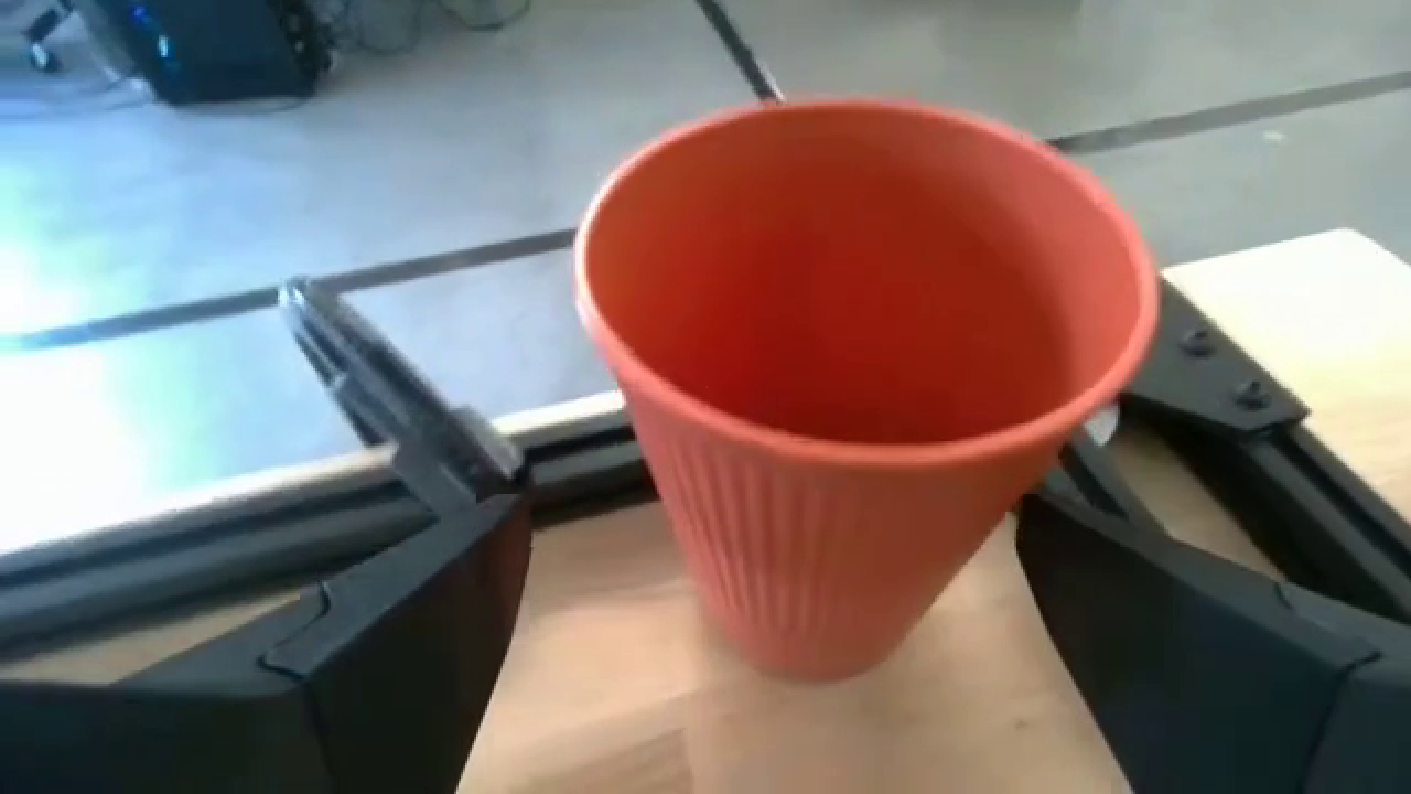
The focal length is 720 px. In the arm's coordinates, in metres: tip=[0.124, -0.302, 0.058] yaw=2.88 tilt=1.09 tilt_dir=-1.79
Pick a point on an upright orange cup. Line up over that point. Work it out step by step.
Upright orange cup: at (865, 365)
Spot straight below the gripper: (788, 602)
Gap right in the picture ≈ 0.019 m
Gap up in the picture ≈ 0.048 m
Picture right, in the arm's axes = (cos(yaw), sin(yaw)) = (cos(2.88), sin(2.88)) = (-0.966, 0.259)
Picture up, in the arm's axes = (-sin(yaw), cos(yaw)) = (-0.259, -0.966)
Move = gap right × picture right + gap up × picture up = 0.019 × (-0.966, 0.259) + 0.048 × (-0.259, -0.966) = (-0.031, -0.041) m
New position = tip + move = (0.124, -0.302) + (-0.031, -0.041) = (0.093, -0.343) m
Length of the move = √((-0.031)² + (-0.041)²) = 0.051 m
Lined up to begin with (within 0.02 m)? 0.051 ≥ 0.02, so no
